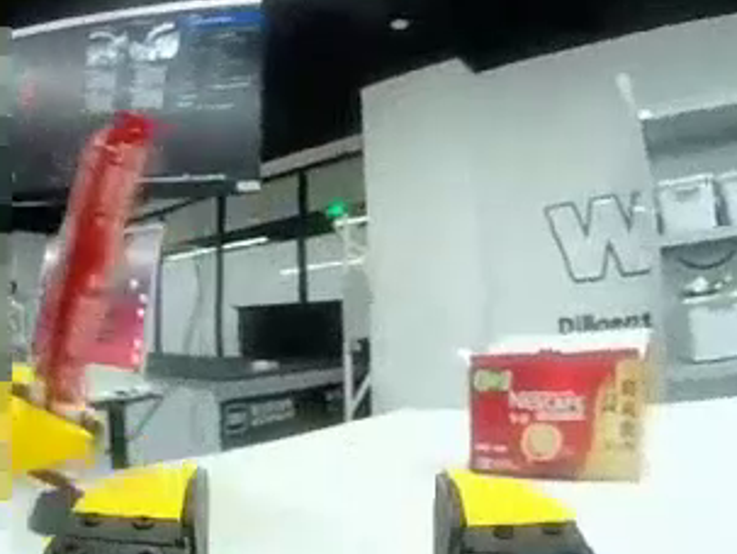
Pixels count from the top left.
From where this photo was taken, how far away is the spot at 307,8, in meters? 2.450 meters
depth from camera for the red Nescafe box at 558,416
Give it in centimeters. 60.9 centimeters
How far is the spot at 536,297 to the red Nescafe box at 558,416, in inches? 91.2 inches
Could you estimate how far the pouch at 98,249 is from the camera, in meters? 0.144 meters
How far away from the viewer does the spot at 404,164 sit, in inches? 121.3 inches
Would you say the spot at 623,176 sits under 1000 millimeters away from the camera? no
